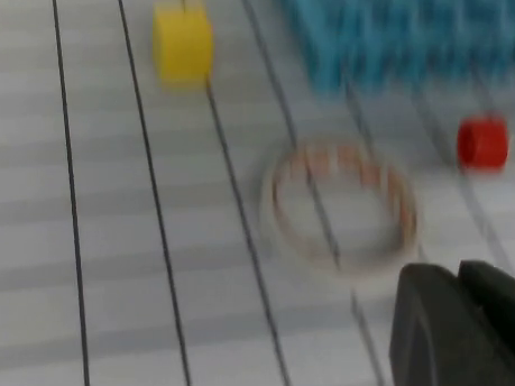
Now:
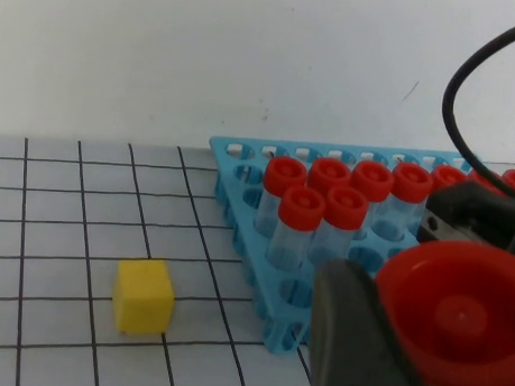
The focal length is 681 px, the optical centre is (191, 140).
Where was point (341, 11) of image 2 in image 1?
out of view
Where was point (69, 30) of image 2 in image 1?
out of view
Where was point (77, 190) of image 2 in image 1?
out of view
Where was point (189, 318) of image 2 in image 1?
[230, 59]
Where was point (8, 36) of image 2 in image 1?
out of view
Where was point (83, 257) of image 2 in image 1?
[118, 7]
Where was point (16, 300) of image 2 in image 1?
[55, 48]
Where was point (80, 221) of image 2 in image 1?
out of view
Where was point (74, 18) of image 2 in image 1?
out of view
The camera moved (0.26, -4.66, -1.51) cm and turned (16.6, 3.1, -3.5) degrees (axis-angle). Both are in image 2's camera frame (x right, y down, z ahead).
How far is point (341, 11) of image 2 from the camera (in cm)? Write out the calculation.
Same point in image 1: out of view, so can't triangulate
Depth ≈ 64.8 cm
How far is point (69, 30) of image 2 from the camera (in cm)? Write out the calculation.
Same point in image 1: out of view, so can't triangulate
Depth ≈ 61.7 cm
